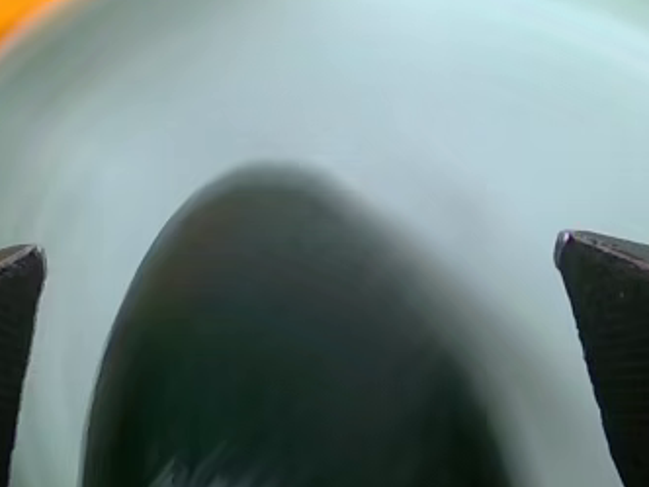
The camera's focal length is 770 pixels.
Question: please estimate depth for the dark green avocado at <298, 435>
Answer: 3.6 in

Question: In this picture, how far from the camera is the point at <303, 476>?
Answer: 3.4 in

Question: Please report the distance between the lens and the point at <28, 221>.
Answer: 5.9 in

